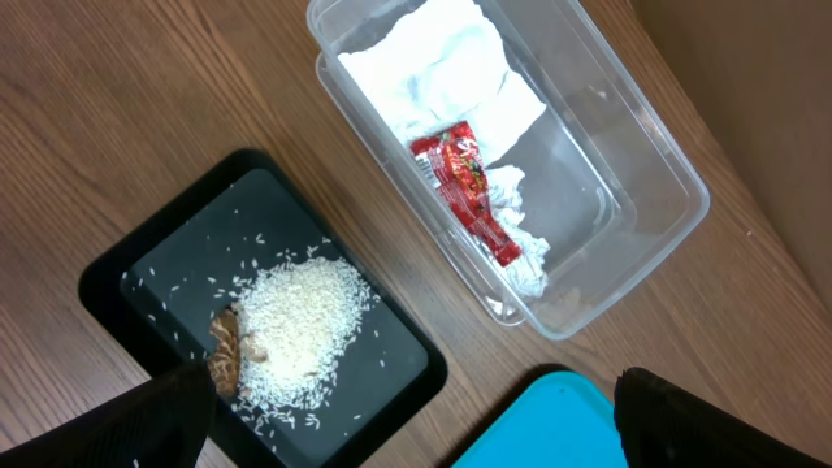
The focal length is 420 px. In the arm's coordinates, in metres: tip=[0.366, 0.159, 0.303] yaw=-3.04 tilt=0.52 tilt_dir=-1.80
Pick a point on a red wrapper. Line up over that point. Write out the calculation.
Red wrapper: at (446, 154)
Going straight down, the gripper lands at: (357, 283)
Gap right in the image ≈ 0.075 m
Gap up in the image ≈ 0.118 m
Image right, in the arm's axes = (cos(yaw), sin(yaw)) = (cos(-3.04), sin(-3.04)) = (-0.995, -0.101)
Image up, in the arm's axes = (-sin(yaw), cos(yaw)) = (0.101, -0.995)
Move = gap right * image right + gap up * image up = 0.075 * (-0.995, -0.101) + 0.118 * (0.101, -0.995) = (-0.063, -0.125) m
New position = tip + move = (0.366, 0.159) + (-0.063, -0.125) = (0.303, 0.034) m
Length of the move = sqrt((-0.063)^2 + (-0.125)^2) = 0.140 m
Lined up already (within 0.02 m)? 0.140 >= 0.02, so no
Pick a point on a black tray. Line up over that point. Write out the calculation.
Black tray: at (243, 202)
Going straight down, the gripper lands at: (357, 283)
Gap right in the image ≈ -0.104 m
Gap up in the image ≈ 0.075 m
Image right, in the arm's axes = (cos(yaw), sin(yaw)) = (cos(-3.04), sin(-3.04)) = (-0.995, -0.101)
Image up, in the arm's axes = (-sin(yaw), cos(yaw)) = (0.101, -0.995)
Move = gap right * image right + gap up * image up = -0.104 * (-0.995, -0.101) + 0.075 * (0.101, -0.995) = (0.111, -0.064) m
New position = tip + move = (0.366, 0.159) + (0.111, -0.064) = (0.477, 0.095) m
Length of the move = sqrt(0.111^2 + (-0.064)^2) = 0.128 m
Lined up already (within 0.02 m)? 0.128 >= 0.02, so no
